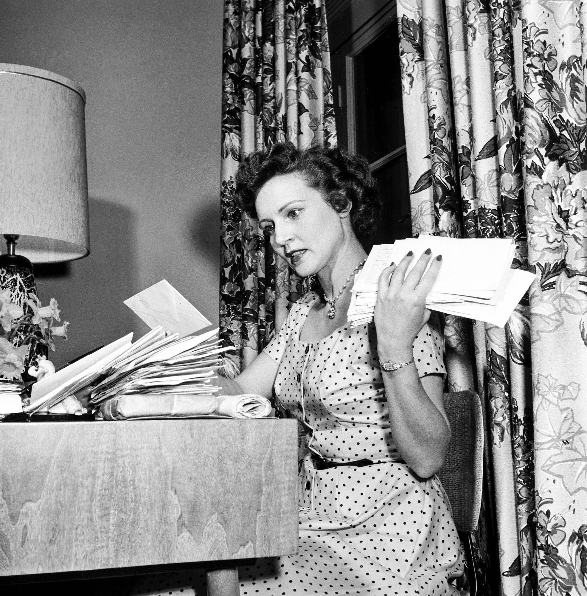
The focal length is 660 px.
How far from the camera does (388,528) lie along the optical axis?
116cm

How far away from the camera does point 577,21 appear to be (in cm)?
115

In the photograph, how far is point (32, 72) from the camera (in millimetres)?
1708

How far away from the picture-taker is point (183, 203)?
8.84 ft

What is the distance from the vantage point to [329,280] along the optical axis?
1.54 metres

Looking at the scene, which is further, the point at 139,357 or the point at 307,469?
the point at 307,469

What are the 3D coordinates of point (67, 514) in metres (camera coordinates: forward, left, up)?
(0.64, 0.22, -0.21)

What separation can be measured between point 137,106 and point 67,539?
2292mm

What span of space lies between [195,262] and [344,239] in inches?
50.1

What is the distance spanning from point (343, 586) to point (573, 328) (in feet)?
1.81

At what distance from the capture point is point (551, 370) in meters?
1.11

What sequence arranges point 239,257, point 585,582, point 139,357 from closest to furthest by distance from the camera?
point 139,357
point 585,582
point 239,257

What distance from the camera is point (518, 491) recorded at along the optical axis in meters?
1.22

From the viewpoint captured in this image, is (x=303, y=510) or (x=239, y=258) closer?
(x=303, y=510)

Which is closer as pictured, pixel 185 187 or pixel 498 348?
pixel 498 348

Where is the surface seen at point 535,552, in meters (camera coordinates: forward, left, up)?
(1.19, -0.43, -0.45)

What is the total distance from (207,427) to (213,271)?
206 centimetres

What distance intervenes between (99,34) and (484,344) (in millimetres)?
2053

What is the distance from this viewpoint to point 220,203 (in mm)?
2562

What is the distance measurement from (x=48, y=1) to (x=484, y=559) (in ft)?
8.10

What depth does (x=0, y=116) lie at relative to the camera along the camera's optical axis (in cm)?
165

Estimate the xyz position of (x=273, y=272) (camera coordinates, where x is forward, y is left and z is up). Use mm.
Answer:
(2346, 71, 91)

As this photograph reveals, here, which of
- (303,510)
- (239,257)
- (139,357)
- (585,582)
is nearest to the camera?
(139,357)
